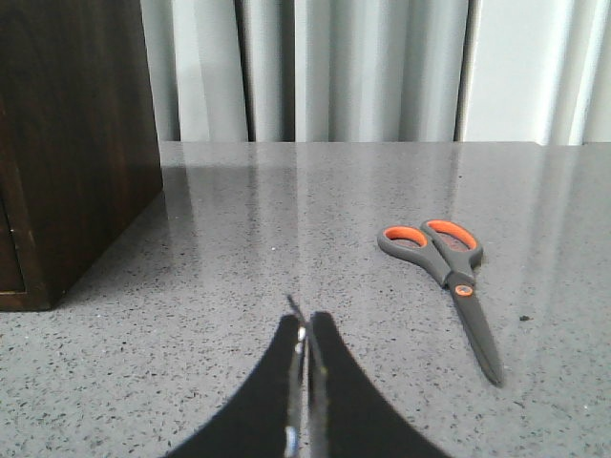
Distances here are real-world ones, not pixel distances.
A straight line from the spot at (103, 169) to the spot at (398, 14) would be fifty centimetres long.
The photo places the spot at (443, 262) at a depth of thirty-four centimetres.
The depth offset of the spot at (398, 14) relative to the spot at (378, 354) is forty-two centimetres.
How much farther the spot at (103, 169) is than the spot at (459, 385) from the camera: fourteen centimetres.
